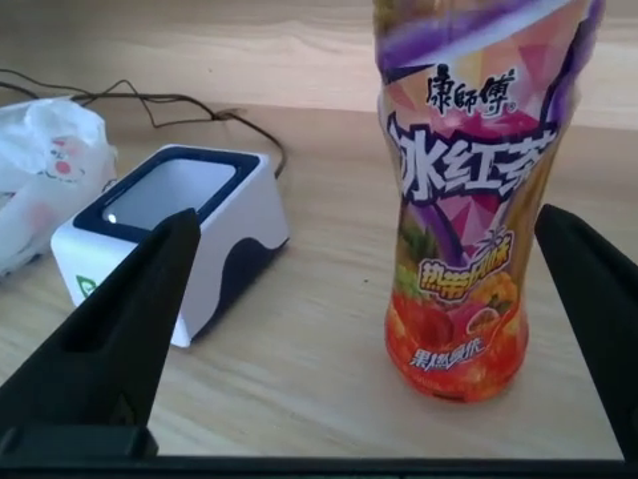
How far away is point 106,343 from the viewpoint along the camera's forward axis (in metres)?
0.08

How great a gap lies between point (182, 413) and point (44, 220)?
210mm

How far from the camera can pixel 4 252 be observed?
0.30m

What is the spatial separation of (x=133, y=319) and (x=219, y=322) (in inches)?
6.93

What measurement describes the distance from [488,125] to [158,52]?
62.9 cm

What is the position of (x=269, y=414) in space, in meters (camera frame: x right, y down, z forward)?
(-0.023, 0.080, 0.202)

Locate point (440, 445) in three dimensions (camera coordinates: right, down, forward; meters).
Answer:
(0.051, 0.086, 0.181)

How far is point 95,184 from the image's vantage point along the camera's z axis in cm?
38.7

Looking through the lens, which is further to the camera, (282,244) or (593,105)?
(593,105)

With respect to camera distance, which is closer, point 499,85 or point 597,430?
point 499,85

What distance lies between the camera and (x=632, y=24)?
14.14 inches

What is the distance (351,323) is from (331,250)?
0.07 m

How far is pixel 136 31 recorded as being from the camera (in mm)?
623

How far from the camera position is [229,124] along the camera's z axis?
1.753ft

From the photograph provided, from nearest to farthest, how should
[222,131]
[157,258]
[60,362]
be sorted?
[60,362] < [157,258] < [222,131]

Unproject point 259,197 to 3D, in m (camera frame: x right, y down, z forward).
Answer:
(-0.035, -0.025, 0.265)

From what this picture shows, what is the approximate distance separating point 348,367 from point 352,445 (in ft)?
0.13

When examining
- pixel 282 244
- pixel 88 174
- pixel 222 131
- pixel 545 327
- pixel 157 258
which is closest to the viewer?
pixel 157 258

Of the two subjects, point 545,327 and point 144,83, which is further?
point 144,83

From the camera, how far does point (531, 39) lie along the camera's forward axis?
97mm

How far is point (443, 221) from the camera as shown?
0.13 metres

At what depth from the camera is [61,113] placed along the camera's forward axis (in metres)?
0.45

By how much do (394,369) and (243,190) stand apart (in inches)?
4.98
